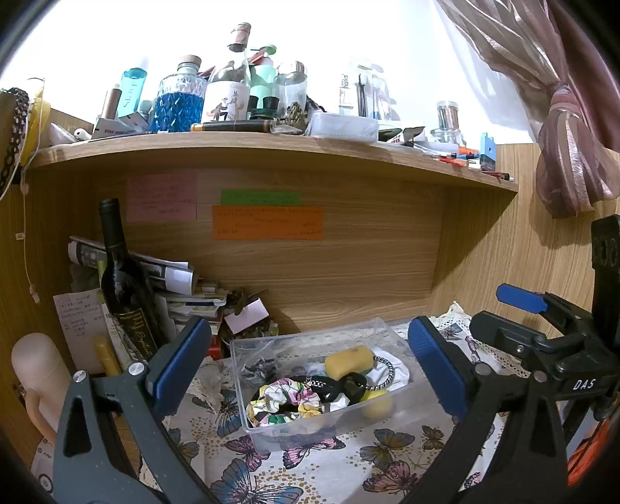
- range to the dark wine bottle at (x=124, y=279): 218 mm
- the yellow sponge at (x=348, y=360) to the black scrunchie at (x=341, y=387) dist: 40 mm
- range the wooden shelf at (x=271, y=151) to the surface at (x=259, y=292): 311 mm
